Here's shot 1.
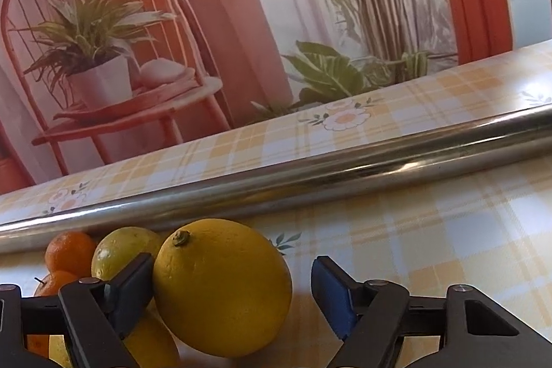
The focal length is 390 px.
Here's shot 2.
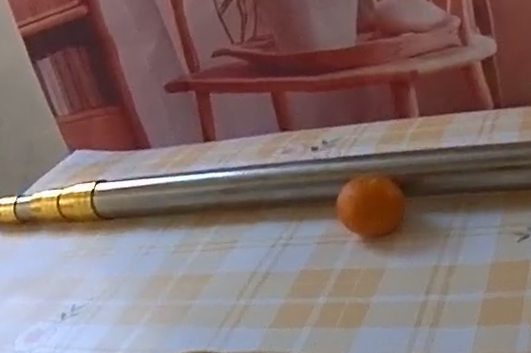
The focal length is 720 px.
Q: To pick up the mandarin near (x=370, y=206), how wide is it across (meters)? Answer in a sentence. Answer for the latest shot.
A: A grasp on the mandarin near (x=370, y=206) requires a jaw opening of about 0.039 m.
